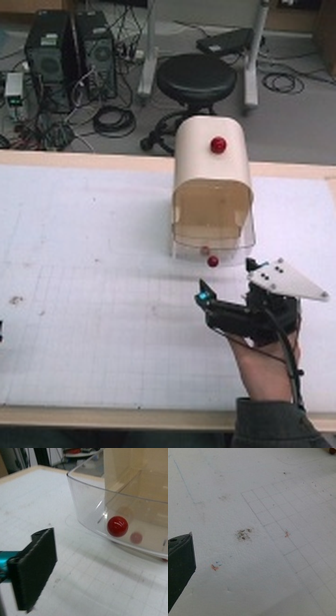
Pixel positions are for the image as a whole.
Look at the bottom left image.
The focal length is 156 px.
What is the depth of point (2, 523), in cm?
34.4
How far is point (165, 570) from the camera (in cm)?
24.0
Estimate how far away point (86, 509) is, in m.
0.155
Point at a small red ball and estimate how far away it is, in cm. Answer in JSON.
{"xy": [118, 526], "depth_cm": 12.0}
